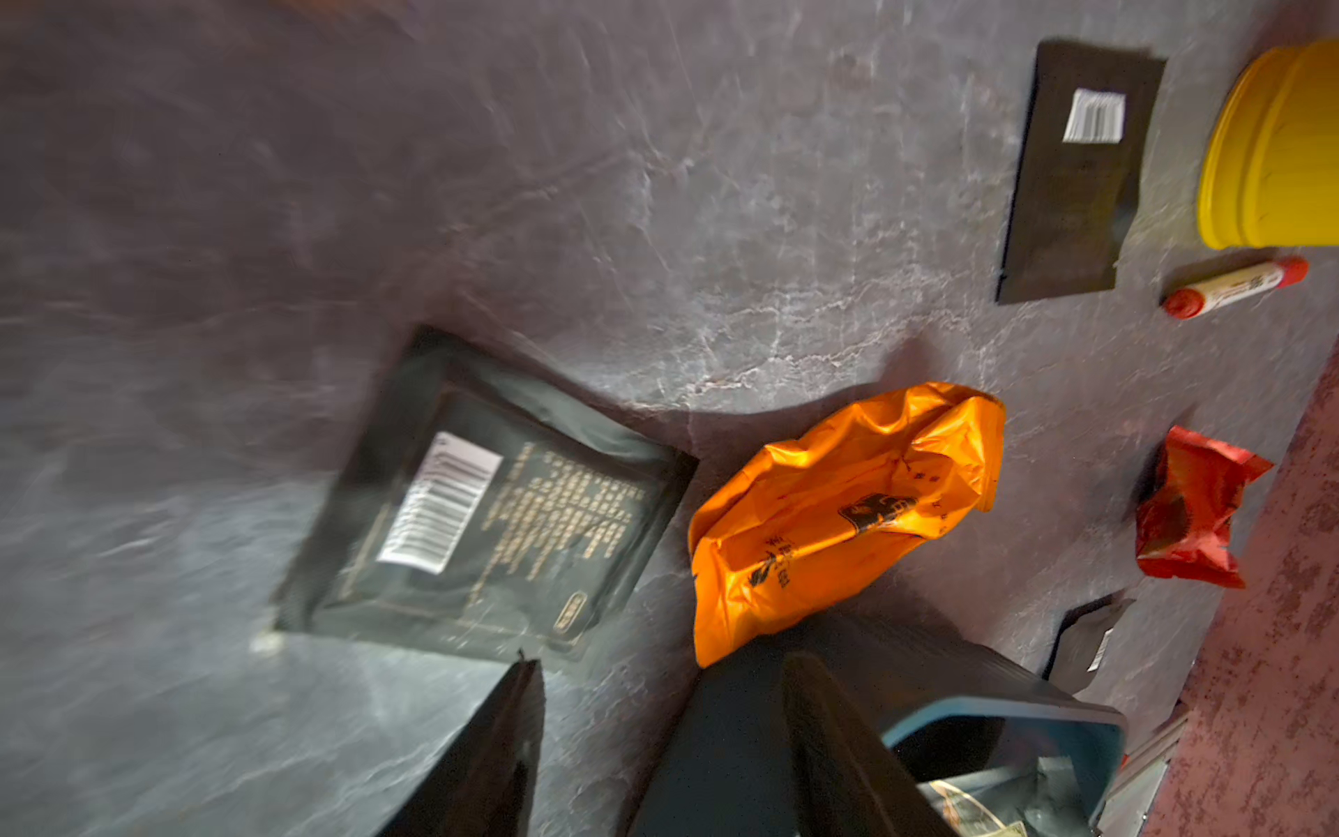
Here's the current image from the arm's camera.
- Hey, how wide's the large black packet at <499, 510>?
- 9.0cm
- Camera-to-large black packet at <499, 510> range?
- 13.2cm
